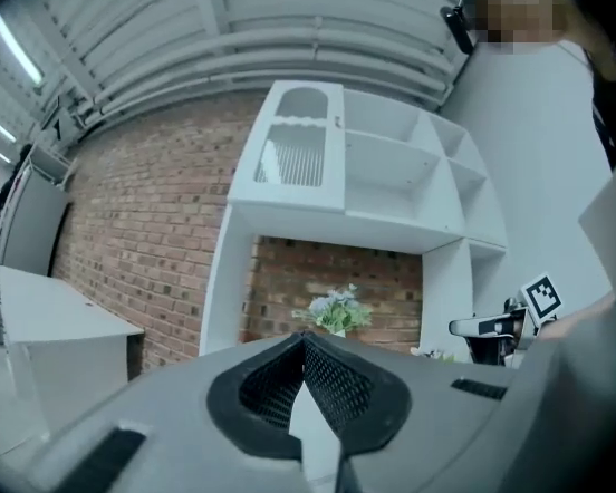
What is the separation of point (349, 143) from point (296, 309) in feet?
2.137

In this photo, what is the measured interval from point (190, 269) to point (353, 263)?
0.717 metres

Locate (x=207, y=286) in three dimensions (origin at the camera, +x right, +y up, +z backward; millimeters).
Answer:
(-430, -170, -638)

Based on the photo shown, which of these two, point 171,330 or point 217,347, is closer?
point 217,347

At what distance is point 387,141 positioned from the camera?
1.659ft

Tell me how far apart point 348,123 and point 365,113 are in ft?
0.315

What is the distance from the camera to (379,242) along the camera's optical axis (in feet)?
1.886

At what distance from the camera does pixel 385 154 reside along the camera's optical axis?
0.563 m

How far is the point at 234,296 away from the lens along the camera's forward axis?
1.566 feet

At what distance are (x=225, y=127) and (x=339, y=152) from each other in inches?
35.83

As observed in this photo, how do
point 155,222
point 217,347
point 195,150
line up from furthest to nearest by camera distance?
1. point 195,150
2. point 155,222
3. point 217,347

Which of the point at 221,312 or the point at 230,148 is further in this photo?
the point at 230,148

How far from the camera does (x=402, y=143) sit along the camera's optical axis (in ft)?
1.655

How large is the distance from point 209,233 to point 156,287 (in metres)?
0.377

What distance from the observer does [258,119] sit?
1.568 ft

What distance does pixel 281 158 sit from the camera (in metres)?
0.448

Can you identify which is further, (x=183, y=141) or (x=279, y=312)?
(x=183, y=141)

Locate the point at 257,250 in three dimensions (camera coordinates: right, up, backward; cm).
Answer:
(-21.3, -1.6, -68.7)

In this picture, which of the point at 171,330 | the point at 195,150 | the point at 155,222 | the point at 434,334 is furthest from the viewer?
the point at 195,150

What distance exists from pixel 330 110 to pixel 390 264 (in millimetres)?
649

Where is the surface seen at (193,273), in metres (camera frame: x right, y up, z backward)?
(-0.505, -0.121, -0.647)

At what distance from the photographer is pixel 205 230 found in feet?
2.301

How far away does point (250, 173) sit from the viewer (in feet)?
1.365
